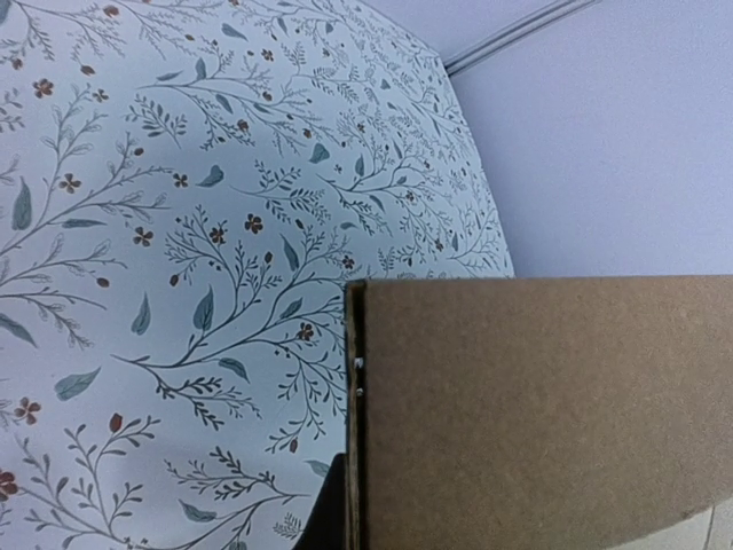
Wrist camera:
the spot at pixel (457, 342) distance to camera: 61 mm.
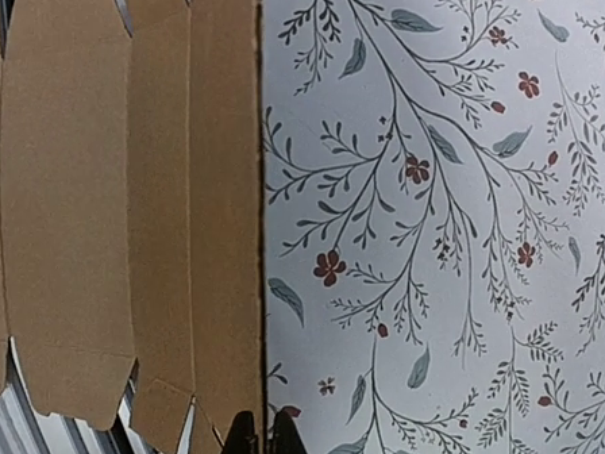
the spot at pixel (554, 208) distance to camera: 262 mm.
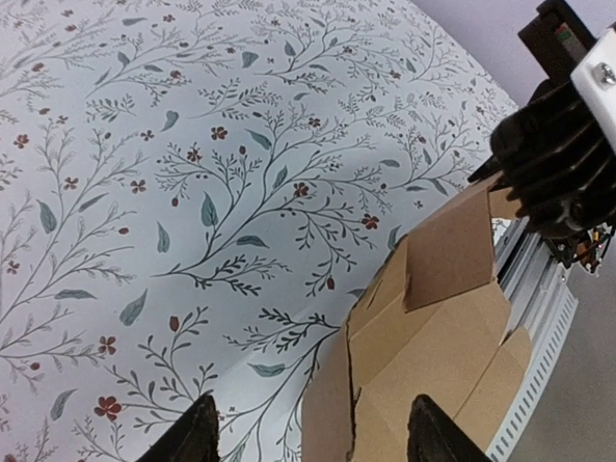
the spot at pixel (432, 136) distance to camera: 427 mm.
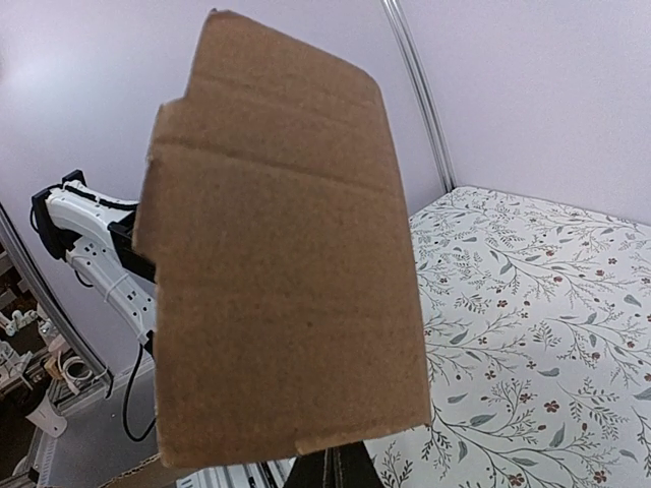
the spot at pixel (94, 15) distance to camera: 474 mm.
